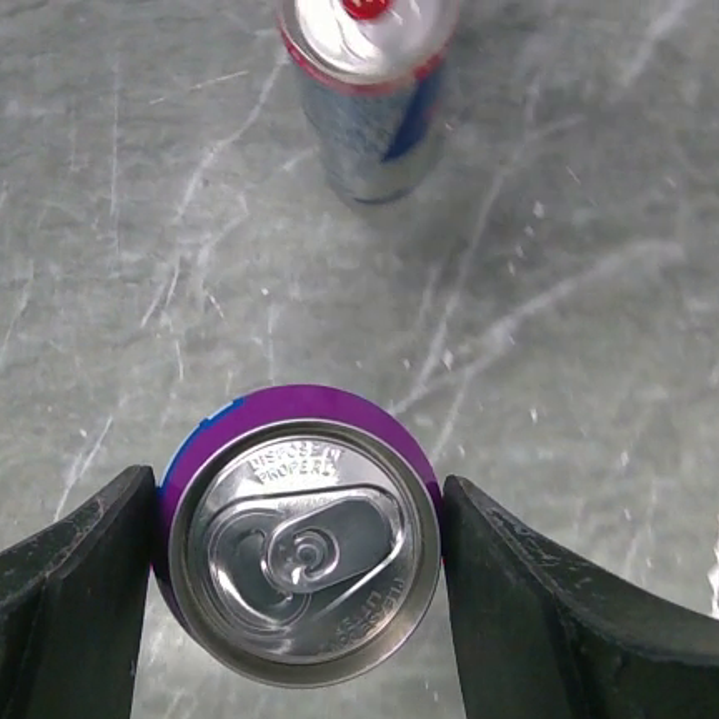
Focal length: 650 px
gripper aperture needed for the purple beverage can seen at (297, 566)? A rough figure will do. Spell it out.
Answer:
fifty-four millimetres
